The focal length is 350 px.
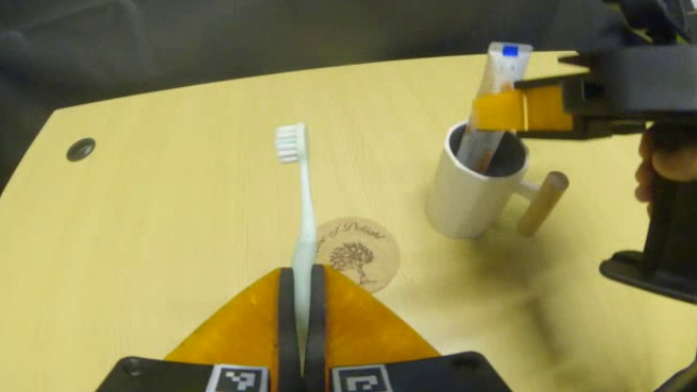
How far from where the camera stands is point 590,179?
0.39 metres

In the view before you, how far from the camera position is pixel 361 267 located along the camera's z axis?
318mm

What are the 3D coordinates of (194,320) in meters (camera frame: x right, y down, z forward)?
(-0.136, 0.140, 0.279)

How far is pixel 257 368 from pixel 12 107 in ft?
3.10

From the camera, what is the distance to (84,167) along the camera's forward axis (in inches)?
15.47

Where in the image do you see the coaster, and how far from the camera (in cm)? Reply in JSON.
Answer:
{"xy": [358, 255], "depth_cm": 32.6}

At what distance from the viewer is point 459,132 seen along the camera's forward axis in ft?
0.99

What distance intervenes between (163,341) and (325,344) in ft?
0.82

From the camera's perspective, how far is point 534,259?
32.1 centimetres

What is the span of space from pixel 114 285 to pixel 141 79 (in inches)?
20.59

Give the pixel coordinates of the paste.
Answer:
(506, 69)

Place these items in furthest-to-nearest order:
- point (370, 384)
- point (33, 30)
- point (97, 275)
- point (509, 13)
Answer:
point (509, 13) → point (33, 30) → point (97, 275) → point (370, 384)

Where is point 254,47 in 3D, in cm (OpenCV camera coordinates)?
(-18.5, -33.5, 60.0)

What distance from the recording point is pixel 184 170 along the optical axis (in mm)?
406

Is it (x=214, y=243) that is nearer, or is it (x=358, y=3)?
(x=214, y=243)

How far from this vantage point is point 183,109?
1.610ft

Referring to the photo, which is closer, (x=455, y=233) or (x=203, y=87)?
(x=455, y=233)

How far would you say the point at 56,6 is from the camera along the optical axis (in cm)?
38.8

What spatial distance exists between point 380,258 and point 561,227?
22.0 cm

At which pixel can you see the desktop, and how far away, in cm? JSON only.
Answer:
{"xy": [152, 219], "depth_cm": 35.2}

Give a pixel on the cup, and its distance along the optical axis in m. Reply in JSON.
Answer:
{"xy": [471, 192], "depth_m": 0.278}
